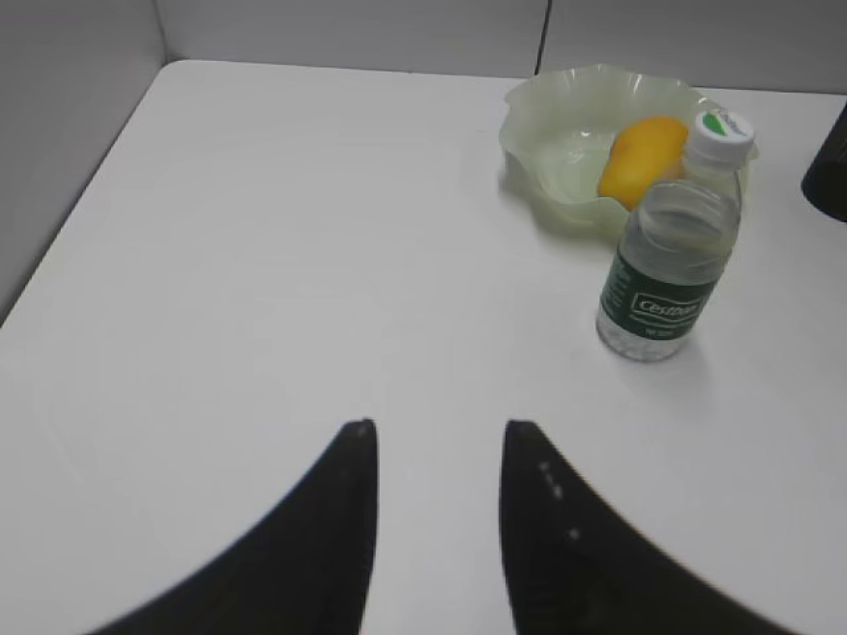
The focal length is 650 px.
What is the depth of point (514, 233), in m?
0.525
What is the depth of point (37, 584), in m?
0.328
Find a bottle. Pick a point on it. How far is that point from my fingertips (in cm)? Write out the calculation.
Where the fingertips would meet: pixel (438, 485), depth ≈ 12.0 cm
Bottle: pixel (675, 248), depth ≈ 37.1 cm
Ahead = object depth - fingertip depth = 37.1 - 12.0 = 25.1 cm
Right of the fingertips ≈ 14.0 cm
Down from the fingertips ≈ -6.1 cm
Total distance = √(ahead² + right² + down²) = √(25.1² + 14.0² + (-6.1)²) = 29.4 cm
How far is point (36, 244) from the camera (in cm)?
47.9
